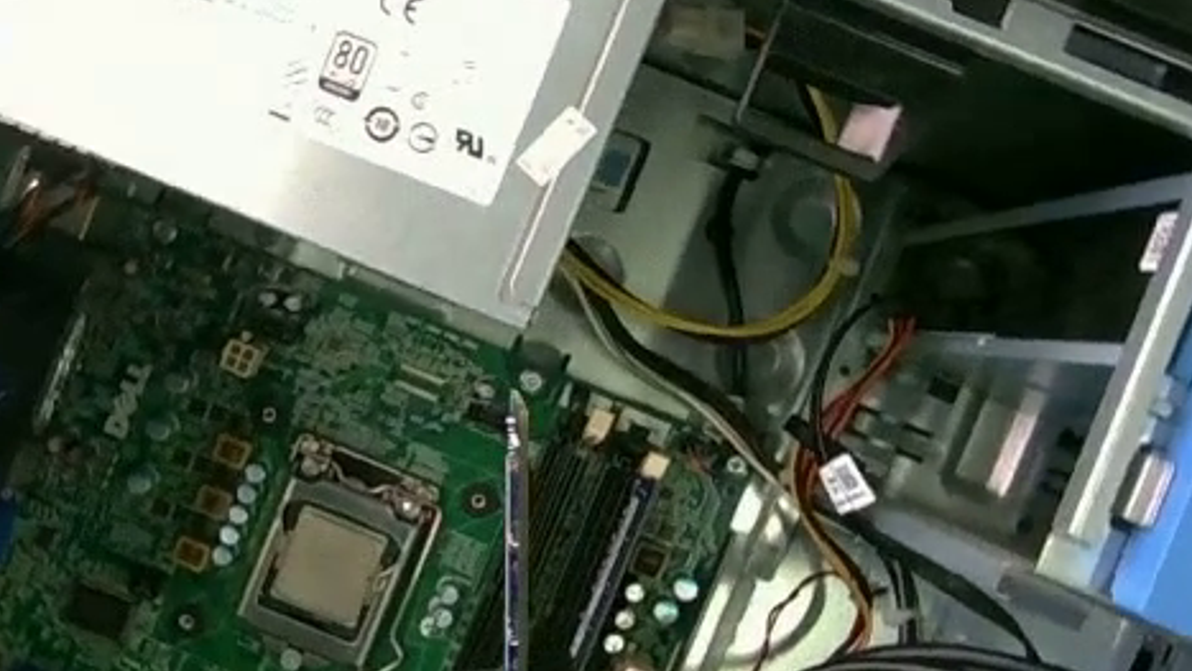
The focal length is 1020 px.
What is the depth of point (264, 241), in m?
0.34
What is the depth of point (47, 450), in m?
0.34
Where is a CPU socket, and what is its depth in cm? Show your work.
Pixel: (340, 544)
Opposite edges: (293, 646), (364, 493)
Size in the image = √((364 − 293)² + (646 − 493)²) = 169 px
True size ≈ 5.5 cm
Distance = focal length × true size ÷ size in the image = 1020 × 5.5 ÷ 169 = 33.2 cm
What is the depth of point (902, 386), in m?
0.34
